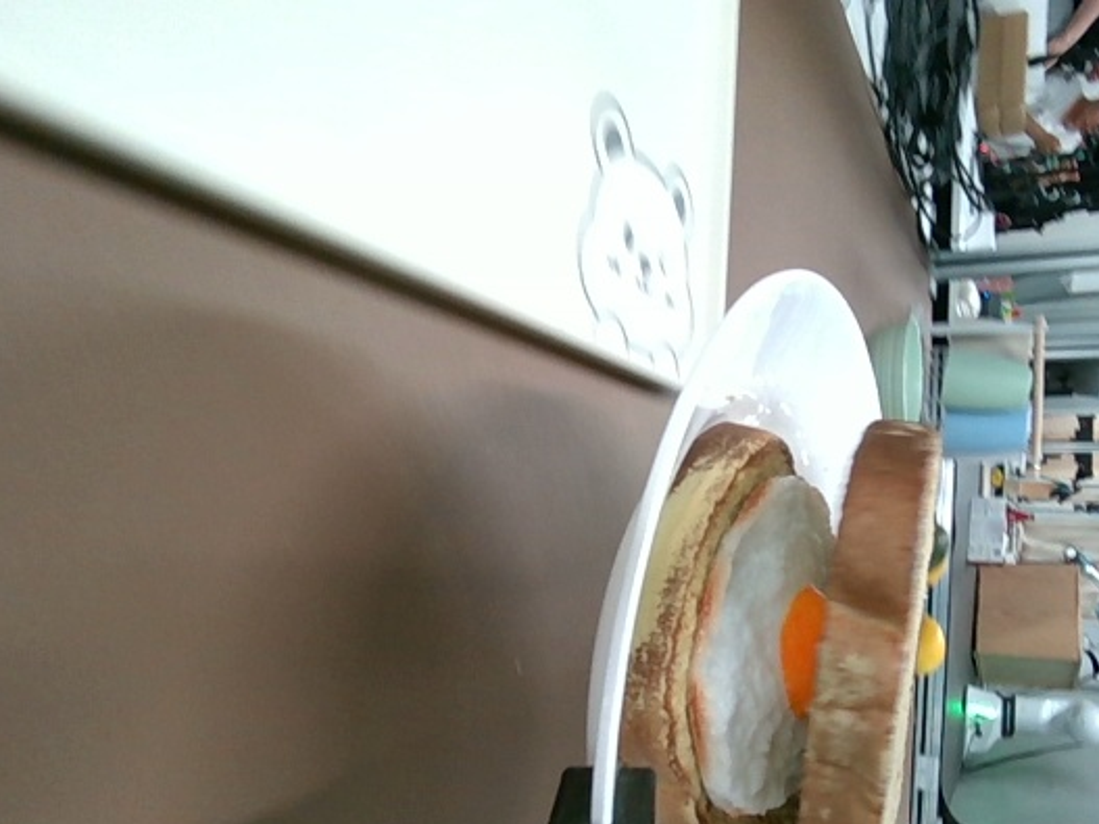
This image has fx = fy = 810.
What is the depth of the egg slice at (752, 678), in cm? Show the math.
True size ≈ 8.2 cm
Endpoints: (734, 812), (781, 477)
Size in the image = √((781 - 734)² + (812 - 477)²) = 338 px
Depth = focal length · true size / size in the image = 810 · 8.2 / 338 = 19.7 cm
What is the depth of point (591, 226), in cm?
31.8
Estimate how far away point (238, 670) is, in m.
0.184
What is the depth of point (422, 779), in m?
0.243
